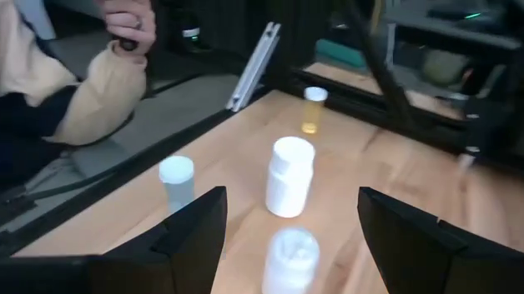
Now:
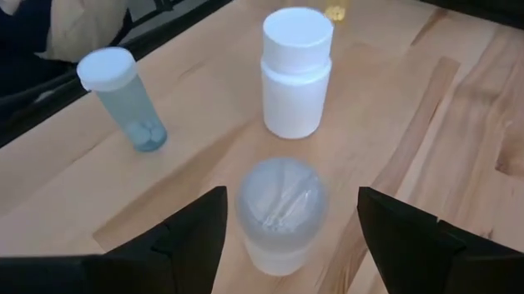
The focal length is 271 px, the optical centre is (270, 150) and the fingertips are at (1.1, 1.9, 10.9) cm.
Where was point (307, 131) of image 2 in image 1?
[296, 213]
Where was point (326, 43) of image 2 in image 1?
[311, 160]
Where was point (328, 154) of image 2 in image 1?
[310, 229]
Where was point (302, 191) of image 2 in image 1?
[305, 244]
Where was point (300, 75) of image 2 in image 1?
[295, 177]
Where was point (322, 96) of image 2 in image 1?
[306, 190]
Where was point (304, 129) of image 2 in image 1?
[294, 212]
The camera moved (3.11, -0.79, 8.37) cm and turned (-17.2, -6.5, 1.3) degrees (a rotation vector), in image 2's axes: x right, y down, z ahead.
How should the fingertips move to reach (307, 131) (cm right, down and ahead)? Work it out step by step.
Match in image 1: (296, 213)
Lens distortion: small
With the camera's turn undone = (296, 213) rotated by (17.2, 6.5, -1.3) degrees = (327, 130)
Shift in x = 327 - 307 = 20 px
Pixels from centre = 327 - 270 = 57 px
Depth = (focal length · move right - pixels from centre · move ahead) / shift = (271 · 3.11 - 57 · 8.37) / 20 = (842.81 - 477.09) / 20 = 365.72 / 20 = 18.3 cm
Right of the camera = (x - centre x) · depth / focal length = (307 - 270) · 18.3 / 271 = 2.5 cm
Down from the camera = (y - centre y) · depth / focal length = (131 - 150) · 18.3 / 271 = -1.3 cm
Offset = (right, down, depth) - fingertips = (2.5, -1.3, 18.3) - (1.1, 1.9, 10.9) = (1.4, -3.2, 7.4) cm
Between the fingers? no
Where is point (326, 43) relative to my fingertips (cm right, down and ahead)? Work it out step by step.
Match in image 1: (311, 160)
Lens distortion: small
With the camera's turn undone = (311, 160) rotated by (17.2, 6.5, -1.3) degrees = (345, 75)
Shift in y = 75 - 43 = 32 px
Pixels from centre = 75 - 150 = -75 px
Depth = (focal length · move down - pixels from centre · move ahead) / shift = (271 · (-0.79) - (-75) · 8.37) / 32 = (-214.09 - (-627.75)) / 32 = 413.66 / 32 = 12.9 cm
Right of the camera = (x - centre x) · depth / focal length = (326 - 270) · 12.9 / 271 = 2.7 cm
Down from the camera = (y - centre y) · depth / focal length = (43 - 150) · 12.9 / 271 = -5.1 cm
Offset = (right, down, depth) - fingertips = (2.7, -5.1, 12.9) - (1.1, 1.9, 10.9) = (1.6, -7.0, 2.0) cm
Between the fingers? no
